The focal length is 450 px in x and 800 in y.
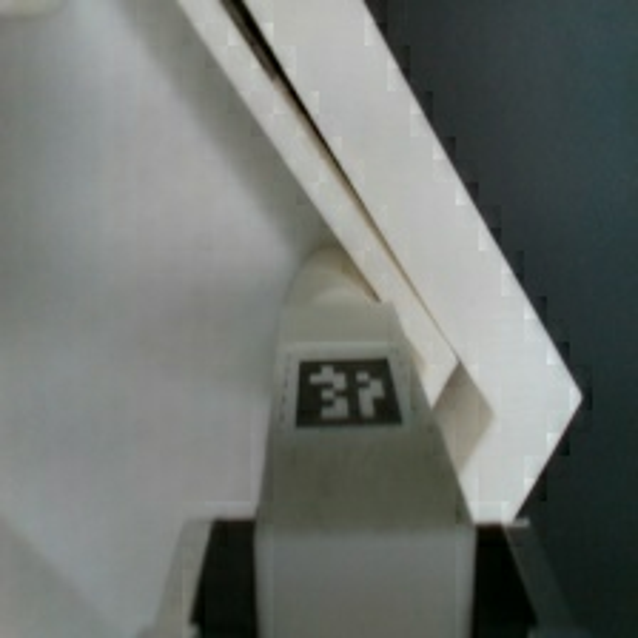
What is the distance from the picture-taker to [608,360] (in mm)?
169

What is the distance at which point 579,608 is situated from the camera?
0.187 m

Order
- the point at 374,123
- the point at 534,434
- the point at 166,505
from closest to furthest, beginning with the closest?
1. the point at 374,123
2. the point at 534,434
3. the point at 166,505

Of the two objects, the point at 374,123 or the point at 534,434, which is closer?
the point at 374,123

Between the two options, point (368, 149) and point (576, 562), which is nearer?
point (368, 149)

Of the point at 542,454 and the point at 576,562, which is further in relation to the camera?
the point at 576,562

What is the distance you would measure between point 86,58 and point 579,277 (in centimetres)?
17.1

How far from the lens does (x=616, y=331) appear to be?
16.7cm

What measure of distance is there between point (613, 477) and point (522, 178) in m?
0.081

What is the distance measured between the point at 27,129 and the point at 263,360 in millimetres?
85

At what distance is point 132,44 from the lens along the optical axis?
0.455 ft

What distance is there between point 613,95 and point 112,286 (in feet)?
0.567

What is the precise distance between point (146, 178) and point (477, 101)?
4.30 inches

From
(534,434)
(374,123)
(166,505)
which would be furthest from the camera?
(166,505)

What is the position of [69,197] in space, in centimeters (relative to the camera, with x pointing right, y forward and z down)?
(-8.2, 14.6, -2.1)

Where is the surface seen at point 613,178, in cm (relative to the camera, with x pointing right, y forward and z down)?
(10.1, 15.7, -2.7)

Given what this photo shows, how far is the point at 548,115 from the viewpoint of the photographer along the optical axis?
152mm

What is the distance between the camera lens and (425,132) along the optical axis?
12.1cm

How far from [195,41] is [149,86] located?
0.017 metres

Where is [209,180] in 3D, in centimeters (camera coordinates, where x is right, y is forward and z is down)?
(-3.7, 14.7, -2.5)

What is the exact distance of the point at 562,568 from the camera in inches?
7.23

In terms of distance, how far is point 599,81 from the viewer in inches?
5.96

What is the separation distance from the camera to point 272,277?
0.507 ft
